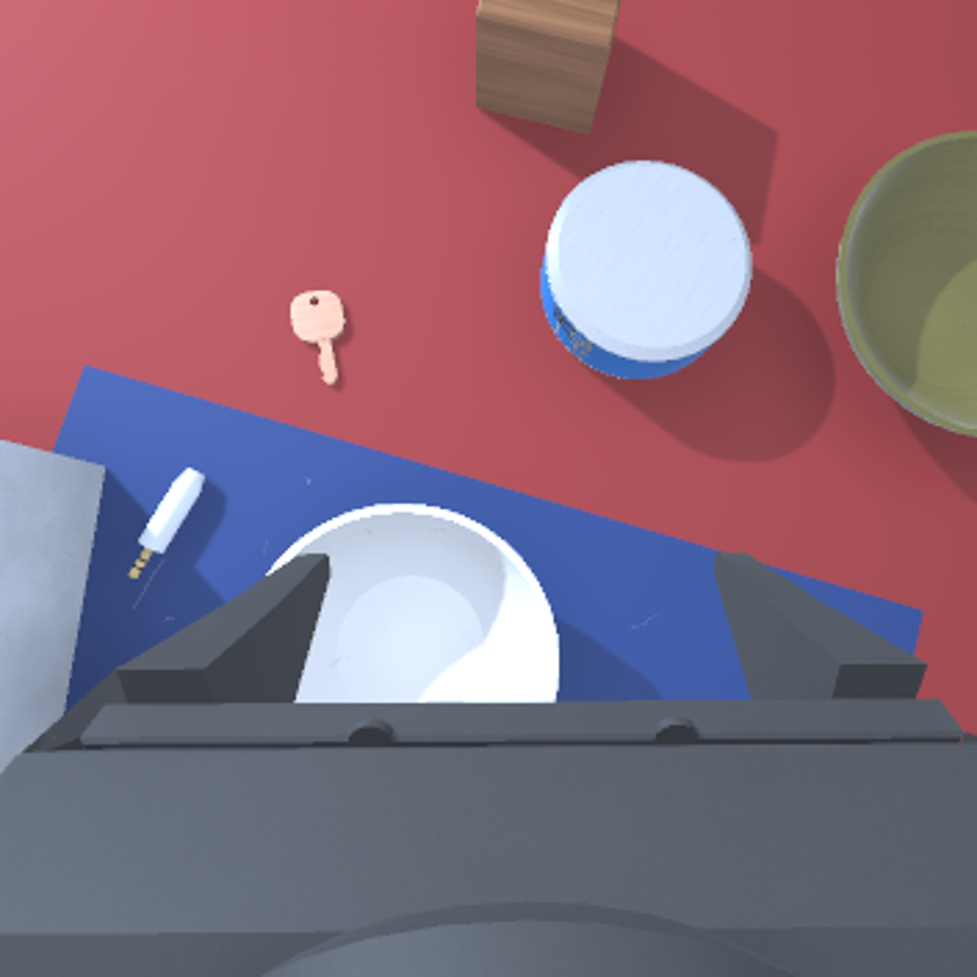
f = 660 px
Q: State whether the bowl at pixel column 424, row 613 appears left or right of the gripper.
A: The bowl at pixel column 424, row 613? left.
Q: left/right + up/down from the gripper axis to the can
Report lengths in mm. A rough figure will do.
A: Approximately 49 mm to the right and 30 mm up.
Q: For this frame, decide whether the end effector is aligned with the block at pixel column 543, row 59 to within 48 mm. (Y/N)
A: N
